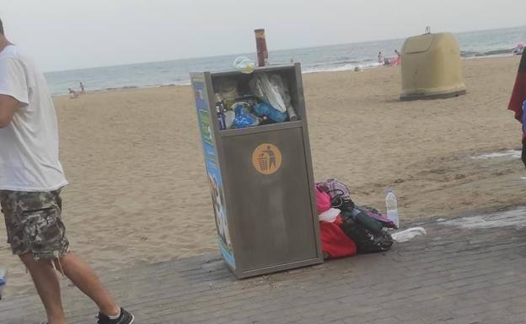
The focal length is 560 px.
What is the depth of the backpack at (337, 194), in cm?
425.0
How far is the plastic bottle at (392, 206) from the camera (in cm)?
475.0
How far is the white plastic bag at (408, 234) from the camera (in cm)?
452.3
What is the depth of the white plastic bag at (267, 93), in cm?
379.1
